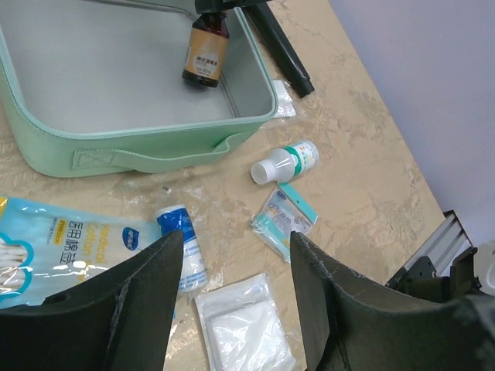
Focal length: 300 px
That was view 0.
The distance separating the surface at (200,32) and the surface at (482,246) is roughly 429 millimetres.
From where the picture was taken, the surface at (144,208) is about 309 millimetres away.
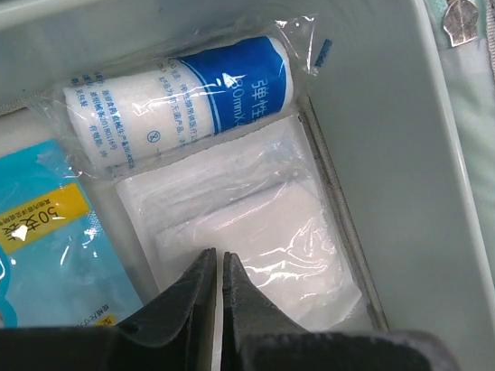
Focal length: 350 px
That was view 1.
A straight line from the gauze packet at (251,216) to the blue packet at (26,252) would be 90 millimetres long.
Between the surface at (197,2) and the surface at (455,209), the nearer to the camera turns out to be the surface at (197,2).
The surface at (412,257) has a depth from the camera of 163 millimetres.
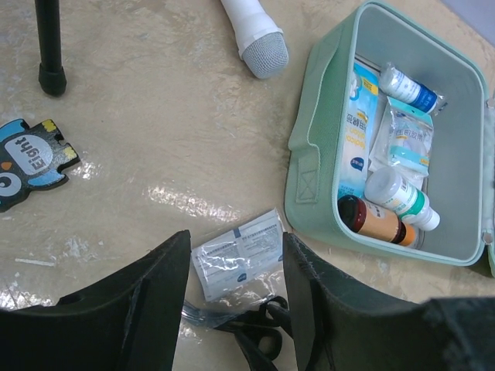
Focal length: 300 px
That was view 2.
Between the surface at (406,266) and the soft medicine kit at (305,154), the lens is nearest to the soft medicine kit at (305,154).
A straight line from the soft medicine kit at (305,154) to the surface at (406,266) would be 233 millimetres long.
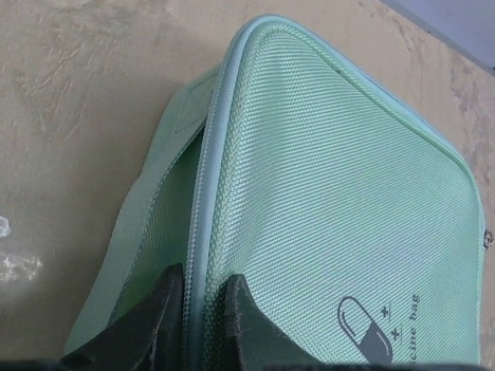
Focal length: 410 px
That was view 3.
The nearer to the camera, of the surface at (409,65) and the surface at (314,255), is the surface at (314,255).
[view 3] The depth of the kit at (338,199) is 184 millimetres.
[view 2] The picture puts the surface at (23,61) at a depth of 243 millimetres.
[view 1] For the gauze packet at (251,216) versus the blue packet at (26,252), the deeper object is the gauze packet.
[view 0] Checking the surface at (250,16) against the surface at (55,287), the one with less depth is the surface at (55,287).
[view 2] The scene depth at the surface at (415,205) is 347 millimetres.
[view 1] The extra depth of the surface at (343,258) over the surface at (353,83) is 45 millimetres.
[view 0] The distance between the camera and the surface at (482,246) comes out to 377 millimetres.
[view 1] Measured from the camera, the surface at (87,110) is 112 millimetres away.
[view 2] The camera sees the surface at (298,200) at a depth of 304 millimetres.
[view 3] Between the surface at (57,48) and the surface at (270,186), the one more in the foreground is the surface at (270,186).
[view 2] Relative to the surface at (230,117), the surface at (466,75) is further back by 65 millimetres.
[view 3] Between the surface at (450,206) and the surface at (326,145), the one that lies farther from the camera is the surface at (450,206).
